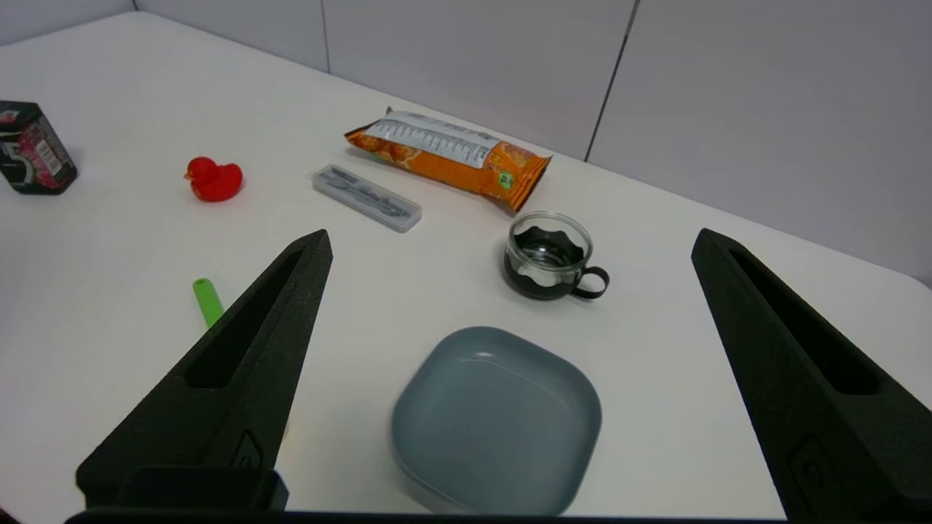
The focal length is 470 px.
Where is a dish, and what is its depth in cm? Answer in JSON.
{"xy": [503, 473], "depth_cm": 31.7}
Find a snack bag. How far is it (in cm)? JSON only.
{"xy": [448, 153], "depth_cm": 51.1}
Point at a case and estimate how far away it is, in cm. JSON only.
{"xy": [365, 199], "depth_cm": 49.1}
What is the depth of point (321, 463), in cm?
31.4
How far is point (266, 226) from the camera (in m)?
0.464
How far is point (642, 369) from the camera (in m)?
0.392
